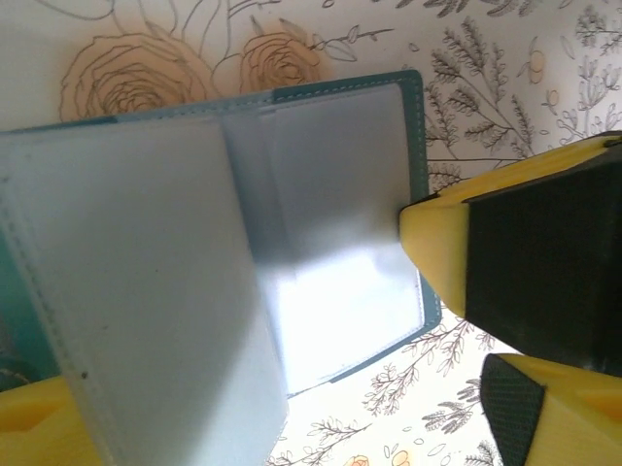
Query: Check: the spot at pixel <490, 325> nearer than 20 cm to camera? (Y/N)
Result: Y
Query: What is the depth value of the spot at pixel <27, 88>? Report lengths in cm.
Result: approx. 9.0 cm
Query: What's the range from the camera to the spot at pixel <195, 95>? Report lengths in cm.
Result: approx. 10.7 cm
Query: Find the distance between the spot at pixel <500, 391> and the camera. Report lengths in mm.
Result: approx. 85 mm
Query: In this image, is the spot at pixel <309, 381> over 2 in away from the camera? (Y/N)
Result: Y
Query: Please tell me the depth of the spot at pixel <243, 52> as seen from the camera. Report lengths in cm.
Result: approx. 11.0 cm
